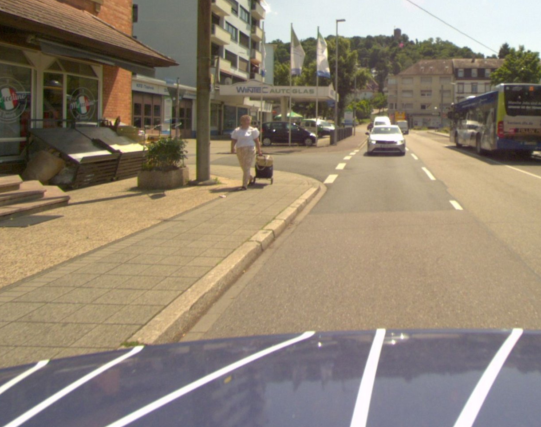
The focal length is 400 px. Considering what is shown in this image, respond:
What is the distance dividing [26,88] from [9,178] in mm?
2473

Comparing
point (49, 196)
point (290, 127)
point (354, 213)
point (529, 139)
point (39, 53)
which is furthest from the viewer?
point (290, 127)

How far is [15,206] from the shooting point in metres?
7.56

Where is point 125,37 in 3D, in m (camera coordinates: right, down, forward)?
(-4.09, -5.17, 12.64)

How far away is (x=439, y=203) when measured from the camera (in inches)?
301

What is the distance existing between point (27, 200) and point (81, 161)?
2255mm

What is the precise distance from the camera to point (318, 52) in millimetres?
23899

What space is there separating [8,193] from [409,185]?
7.88 m

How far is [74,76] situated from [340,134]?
21.9 meters

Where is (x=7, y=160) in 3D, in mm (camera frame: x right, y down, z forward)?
(-5309, -1275, 10392)

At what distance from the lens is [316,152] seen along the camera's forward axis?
2300 cm

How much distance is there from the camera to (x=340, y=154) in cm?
2051

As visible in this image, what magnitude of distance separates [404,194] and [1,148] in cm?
804

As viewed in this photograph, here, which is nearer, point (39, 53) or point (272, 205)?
point (272, 205)

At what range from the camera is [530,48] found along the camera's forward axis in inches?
1711

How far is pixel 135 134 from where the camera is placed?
11.8m

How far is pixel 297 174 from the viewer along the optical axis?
13471mm

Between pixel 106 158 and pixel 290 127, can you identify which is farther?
pixel 290 127

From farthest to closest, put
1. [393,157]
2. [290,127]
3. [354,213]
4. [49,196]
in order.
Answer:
[290,127] > [393,157] > [49,196] > [354,213]

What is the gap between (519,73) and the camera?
45.5 metres

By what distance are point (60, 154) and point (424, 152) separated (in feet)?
50.7

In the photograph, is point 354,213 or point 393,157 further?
point 393,157

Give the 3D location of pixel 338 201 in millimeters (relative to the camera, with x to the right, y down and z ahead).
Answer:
(1544, -224, 8958)
